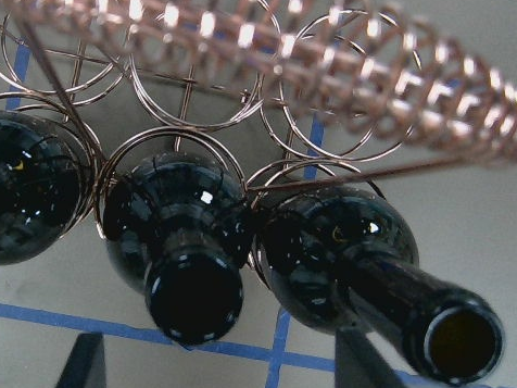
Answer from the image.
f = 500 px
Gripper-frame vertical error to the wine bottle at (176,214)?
You'd move 35 mm up.
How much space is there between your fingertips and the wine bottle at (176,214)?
The wine bottle at (176,214) is 61 mm away.
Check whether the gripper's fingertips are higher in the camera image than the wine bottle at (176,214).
No.
